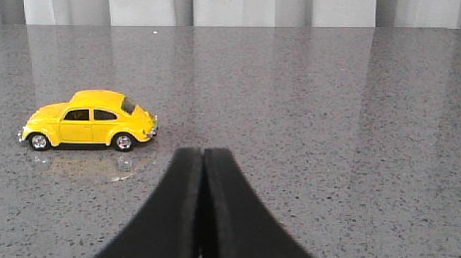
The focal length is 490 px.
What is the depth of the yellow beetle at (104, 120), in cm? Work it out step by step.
Real size ≈ 10.3 cm
Edges: (29, 119), (157, 121)
Size in the image = sqrt((157 - 29)^2 + (121 - 119)^2) = 128 px
Distance = focal length * real size / size in the image = 490 * 10.3 / 128 = 39.4 cm
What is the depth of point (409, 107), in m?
0.476
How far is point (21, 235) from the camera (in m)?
0.300
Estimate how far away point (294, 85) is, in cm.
52.8
